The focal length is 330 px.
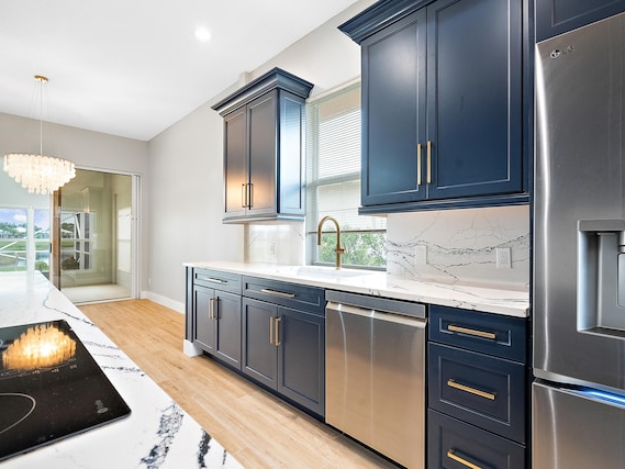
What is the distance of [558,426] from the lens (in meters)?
1.11

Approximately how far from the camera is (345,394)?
187cm

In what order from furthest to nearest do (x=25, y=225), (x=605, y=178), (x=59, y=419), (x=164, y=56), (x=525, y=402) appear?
1. (x=25, y=225)
2. (x=164, y=56)
3. (x=525, y=402)
4. (x=605, y=178)
5. (x=59, y=419)

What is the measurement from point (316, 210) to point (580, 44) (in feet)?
7.33

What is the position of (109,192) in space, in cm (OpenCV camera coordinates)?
(-399, -82, 668)

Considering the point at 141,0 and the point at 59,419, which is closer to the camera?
the point at 59,419

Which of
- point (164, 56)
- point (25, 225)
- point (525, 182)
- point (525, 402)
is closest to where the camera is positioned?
point (525, 402)

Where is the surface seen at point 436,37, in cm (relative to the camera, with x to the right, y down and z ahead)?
(66, -104, 176)

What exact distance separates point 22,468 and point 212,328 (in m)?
2.77

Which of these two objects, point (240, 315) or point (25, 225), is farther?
point (25, 225)

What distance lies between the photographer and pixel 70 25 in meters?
3.05

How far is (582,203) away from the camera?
40.9 inches

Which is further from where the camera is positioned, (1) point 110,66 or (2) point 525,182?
(1) point 110,66

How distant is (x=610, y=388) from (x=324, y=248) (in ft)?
7.38

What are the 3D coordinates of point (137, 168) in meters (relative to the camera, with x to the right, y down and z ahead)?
(-3.18, -1.20, 6.20)

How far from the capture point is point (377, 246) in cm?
263

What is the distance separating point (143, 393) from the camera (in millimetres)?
667

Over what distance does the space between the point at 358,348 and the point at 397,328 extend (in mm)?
288

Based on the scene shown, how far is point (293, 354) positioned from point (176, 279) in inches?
146

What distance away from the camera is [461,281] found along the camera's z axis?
6.35ft

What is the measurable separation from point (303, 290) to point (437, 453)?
1093 millimetres

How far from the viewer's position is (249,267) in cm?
302

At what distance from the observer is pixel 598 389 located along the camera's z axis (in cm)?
104
